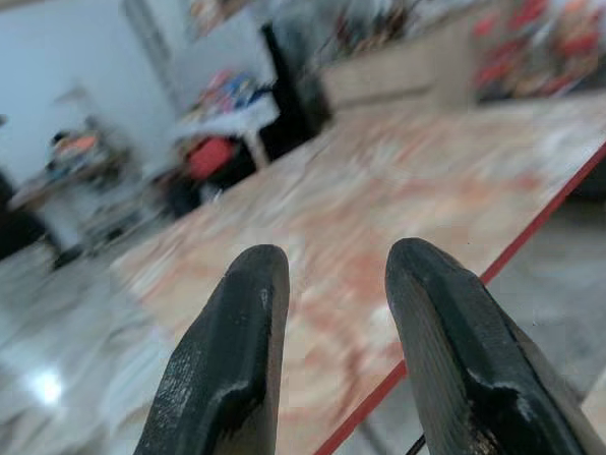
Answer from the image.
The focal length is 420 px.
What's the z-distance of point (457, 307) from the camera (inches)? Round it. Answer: 3 in
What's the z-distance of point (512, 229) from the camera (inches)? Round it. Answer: 21 in
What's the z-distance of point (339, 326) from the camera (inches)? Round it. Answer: 19 in
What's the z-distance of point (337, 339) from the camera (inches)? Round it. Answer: 18 in
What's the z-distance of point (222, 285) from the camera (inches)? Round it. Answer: 3 in
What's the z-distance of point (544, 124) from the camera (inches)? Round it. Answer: 33 in
